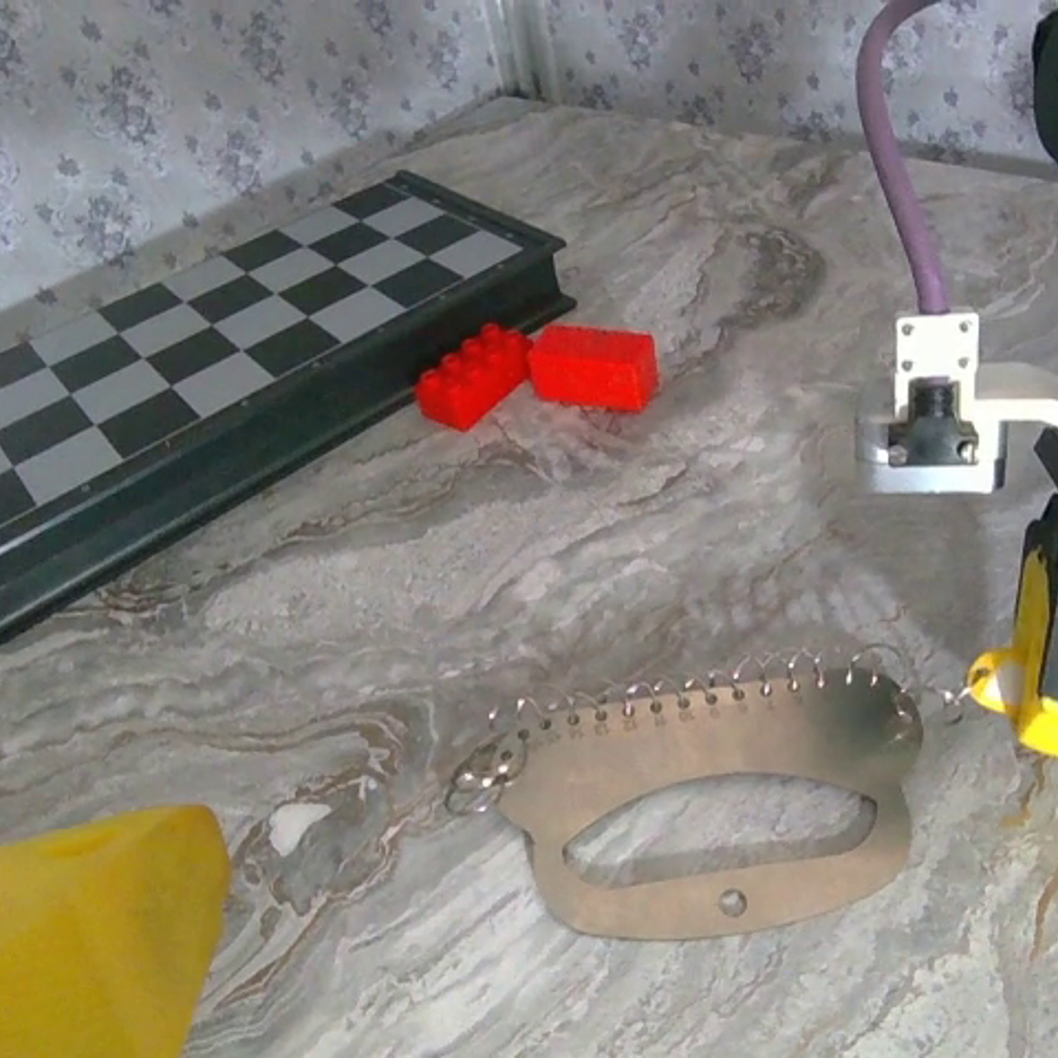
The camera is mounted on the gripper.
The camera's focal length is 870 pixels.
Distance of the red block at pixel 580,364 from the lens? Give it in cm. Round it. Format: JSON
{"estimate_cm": 44}
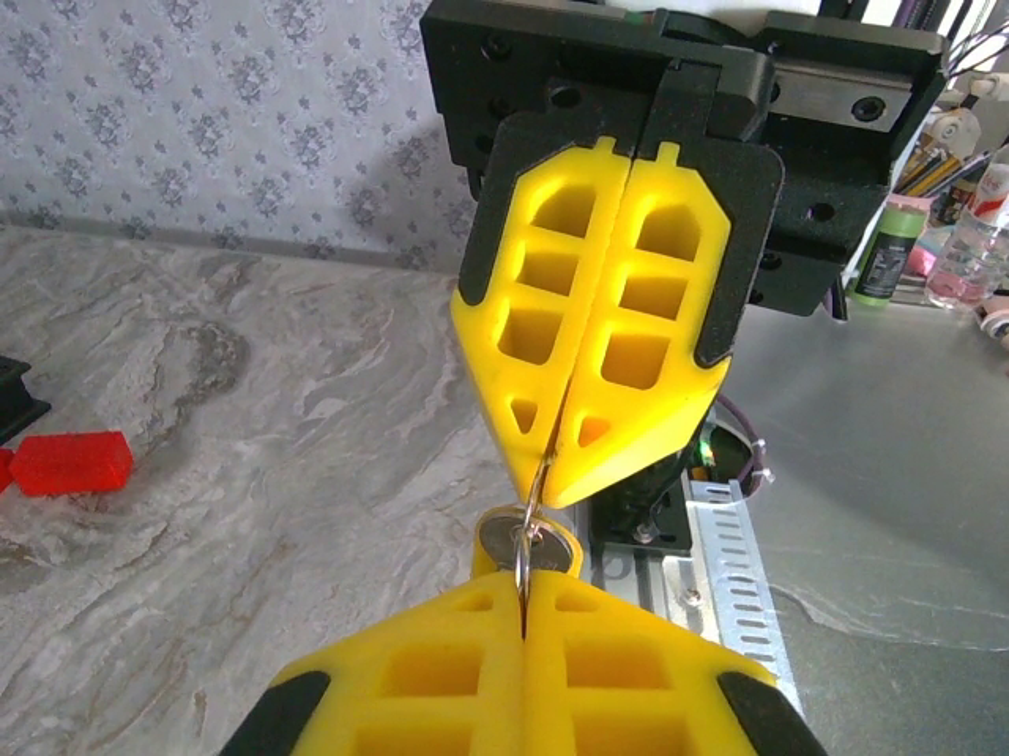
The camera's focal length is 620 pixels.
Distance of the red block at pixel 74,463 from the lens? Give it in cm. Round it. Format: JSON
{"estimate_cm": 40}
